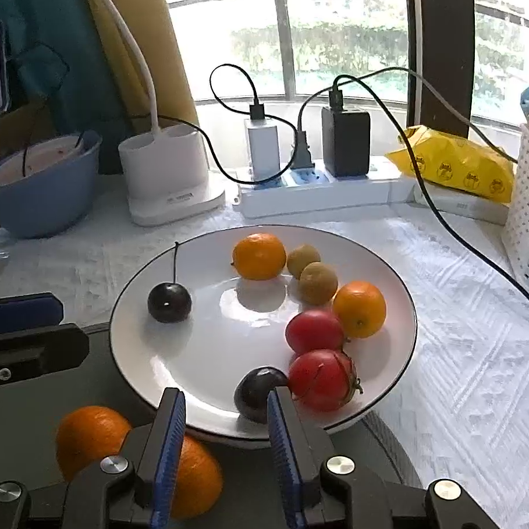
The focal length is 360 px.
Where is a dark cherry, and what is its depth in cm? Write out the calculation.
Location: (251, 394)
Edges: (244, 417), (273, 367)
Size in the image = sqrt((273 - 244)^2 + (417 - 367)^2) = 58 px
Physical size ≈ 2.7 cm
Distance = focal length * physical size / size in the image = 360 * 2.7 / 58 = 16.8 cm
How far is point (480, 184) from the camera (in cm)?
26.6
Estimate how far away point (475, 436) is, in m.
0.15
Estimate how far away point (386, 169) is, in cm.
32.5
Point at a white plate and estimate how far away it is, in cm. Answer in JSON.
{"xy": [231, 333], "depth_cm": 22.2}
